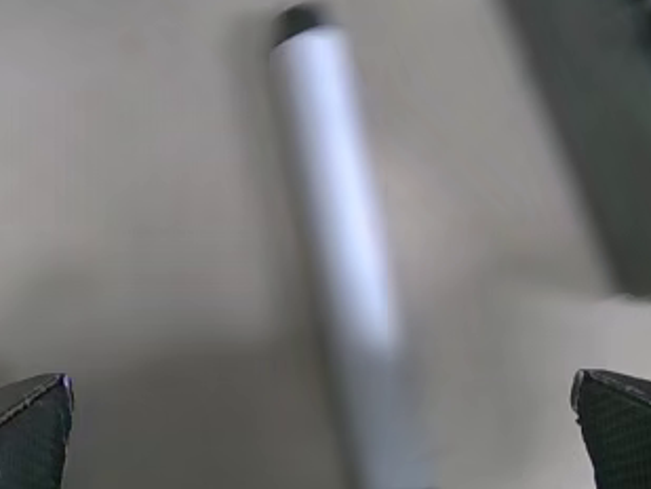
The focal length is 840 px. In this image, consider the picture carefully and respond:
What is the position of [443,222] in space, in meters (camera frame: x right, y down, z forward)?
(0.017, -0.003, 0.125)

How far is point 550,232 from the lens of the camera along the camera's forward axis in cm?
12.9

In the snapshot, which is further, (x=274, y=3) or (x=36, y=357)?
(x=274, y=3)

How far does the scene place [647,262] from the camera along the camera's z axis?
121mm

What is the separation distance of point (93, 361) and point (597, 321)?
2.86 inches

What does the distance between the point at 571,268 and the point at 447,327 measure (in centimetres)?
2.2

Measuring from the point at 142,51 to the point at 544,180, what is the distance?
6.4cm

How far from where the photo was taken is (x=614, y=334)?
12.5 centimetres

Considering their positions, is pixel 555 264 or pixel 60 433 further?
pixel 555 264

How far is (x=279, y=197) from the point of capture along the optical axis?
121 millimetres

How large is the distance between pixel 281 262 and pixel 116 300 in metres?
0.023

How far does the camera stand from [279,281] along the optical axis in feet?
0.382

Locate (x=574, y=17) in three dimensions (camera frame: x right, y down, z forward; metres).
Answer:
(0.035, -0.032, 0.126)

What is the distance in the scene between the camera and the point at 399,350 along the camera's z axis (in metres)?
0.114

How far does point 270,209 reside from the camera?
0.393 feet

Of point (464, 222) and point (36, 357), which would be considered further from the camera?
point (464, 222)

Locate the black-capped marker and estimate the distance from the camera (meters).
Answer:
[363, 369], 0.112 meters

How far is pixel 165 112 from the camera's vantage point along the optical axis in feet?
0.398
